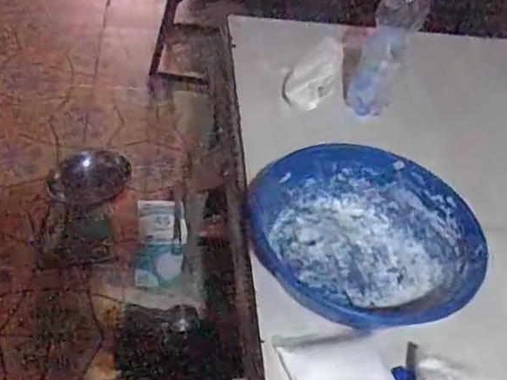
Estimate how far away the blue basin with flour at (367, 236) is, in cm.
73.5
